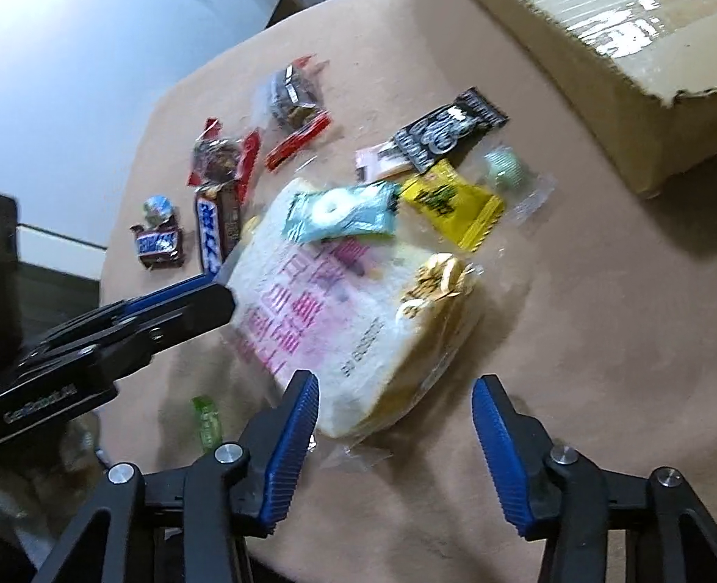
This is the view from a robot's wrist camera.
**Would the point at (403, 378) be farther from the viewpoint than the point at (168, 14)? Yes or no?**
no

**Based on this photo, what's the distance between the point at (403, 378) and the point at (238, 275) (cm)?**
9.1 cm

**how much behind the point at (470, 255) is the point at (238, 275)
[cm]**
2.3 cm

**How far would I have to move to get from the point at (404, 537) to the point at (470, 255) in a straight line (cm)?**
12.4 cm

**Which one's further back, the point at (619, 303) or the point at (404, 537)?**
the point at (404, 537)

**Estimate how far the point at (168, 14) lies from the point at (619, 303) in the physical scene. [cm]**
63.3 cm

